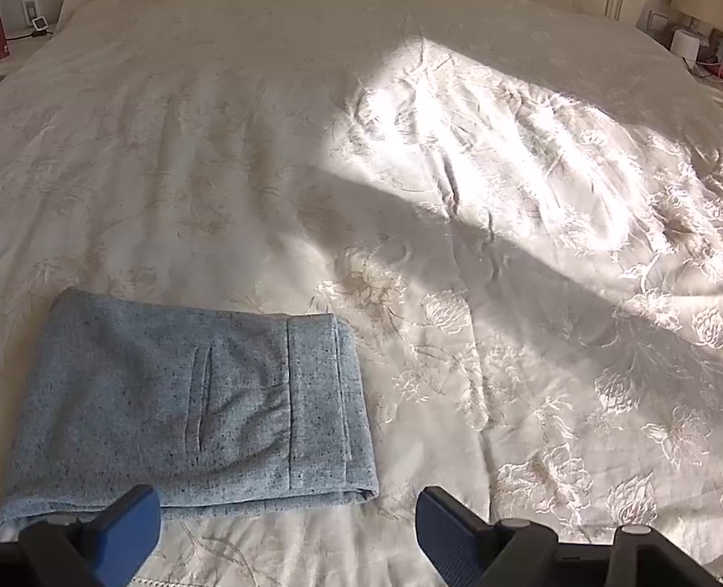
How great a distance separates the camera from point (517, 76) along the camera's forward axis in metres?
1.08

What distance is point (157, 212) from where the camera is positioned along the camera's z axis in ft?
2.32

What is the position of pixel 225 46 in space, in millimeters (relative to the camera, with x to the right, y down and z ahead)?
(-283, -561, 1119)

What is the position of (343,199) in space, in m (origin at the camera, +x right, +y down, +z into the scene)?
(-0.023, -0.129, 0.750)

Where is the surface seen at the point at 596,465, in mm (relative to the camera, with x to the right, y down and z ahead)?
(236, 160, 489)

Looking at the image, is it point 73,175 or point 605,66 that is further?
point 605,66

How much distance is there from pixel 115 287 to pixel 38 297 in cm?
9.7

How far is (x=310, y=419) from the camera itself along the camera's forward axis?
492 millimetres

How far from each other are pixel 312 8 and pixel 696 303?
1.11m

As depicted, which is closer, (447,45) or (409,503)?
(409,503)

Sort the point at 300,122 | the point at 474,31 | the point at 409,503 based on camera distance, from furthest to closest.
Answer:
the point at 474,31 > the point at 300,122 > the point at 409,503

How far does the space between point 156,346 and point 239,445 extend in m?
0.15

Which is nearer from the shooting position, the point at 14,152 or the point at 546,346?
the point at 546,346

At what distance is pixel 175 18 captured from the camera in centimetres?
123.8

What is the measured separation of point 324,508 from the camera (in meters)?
0.43

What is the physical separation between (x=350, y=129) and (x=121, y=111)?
420mm

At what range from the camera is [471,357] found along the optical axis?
0.57 meters

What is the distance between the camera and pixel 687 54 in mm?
1553

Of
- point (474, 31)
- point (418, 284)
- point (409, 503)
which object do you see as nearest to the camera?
point (409, 503)

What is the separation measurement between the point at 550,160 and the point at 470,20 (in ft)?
2.08

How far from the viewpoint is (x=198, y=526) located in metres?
0.41

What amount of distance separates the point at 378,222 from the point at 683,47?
160.7 centimetres

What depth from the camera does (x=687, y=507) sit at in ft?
1.45
